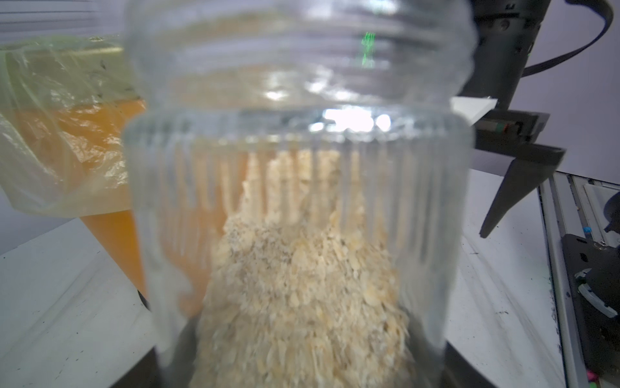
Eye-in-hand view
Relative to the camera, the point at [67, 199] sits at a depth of 12.5 cm.
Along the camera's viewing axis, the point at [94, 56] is 11.4 cm out.
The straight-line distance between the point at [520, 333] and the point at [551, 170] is 20.4 cm.
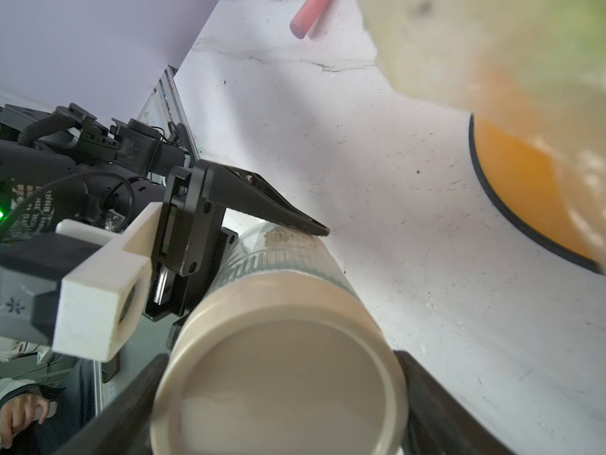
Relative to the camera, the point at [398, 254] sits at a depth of 27.1 cm.
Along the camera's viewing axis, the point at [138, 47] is 57.2 cm out.
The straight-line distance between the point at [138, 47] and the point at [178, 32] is 10.2 cm.
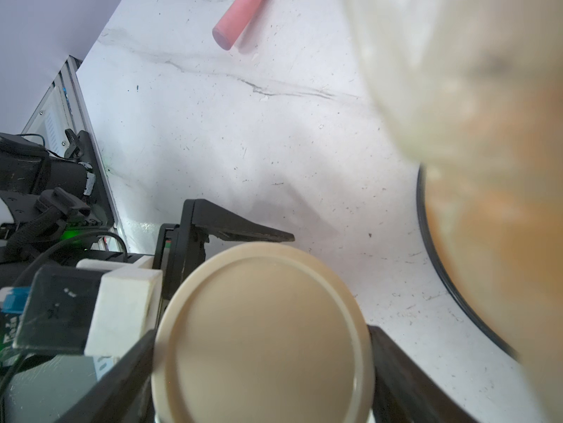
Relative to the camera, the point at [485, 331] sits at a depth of 17.3 cm.
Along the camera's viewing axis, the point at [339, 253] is 21.4 cm out.
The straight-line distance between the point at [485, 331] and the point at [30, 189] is 48.7 cm.
